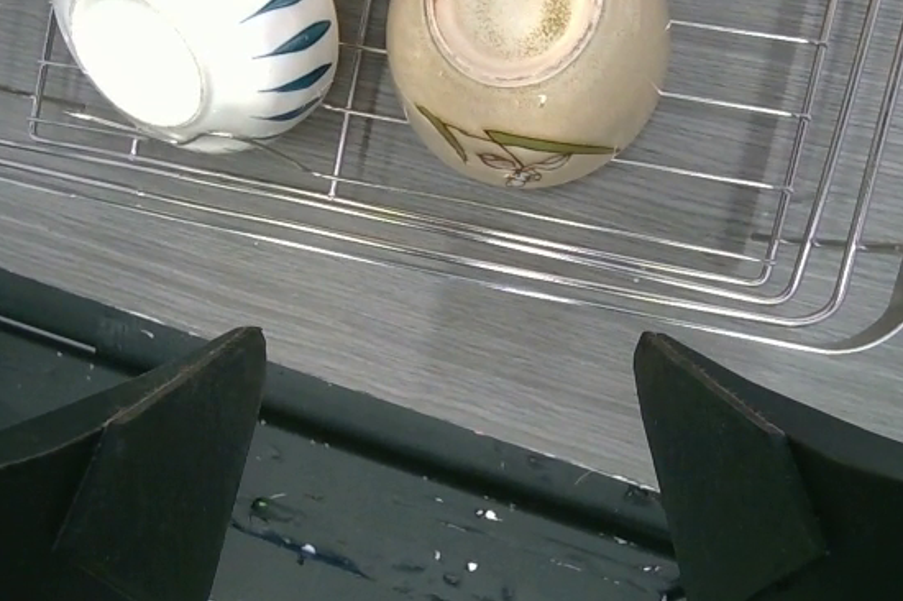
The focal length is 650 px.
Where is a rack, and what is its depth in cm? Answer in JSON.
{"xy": [728, 224], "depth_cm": 28.6}
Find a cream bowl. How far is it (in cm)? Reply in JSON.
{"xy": [527, 17], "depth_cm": 21.2}
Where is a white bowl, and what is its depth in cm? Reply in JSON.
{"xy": [196, 10], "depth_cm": 21.5}
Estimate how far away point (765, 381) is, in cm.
28.5
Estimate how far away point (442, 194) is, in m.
0.312
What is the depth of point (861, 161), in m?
0.274
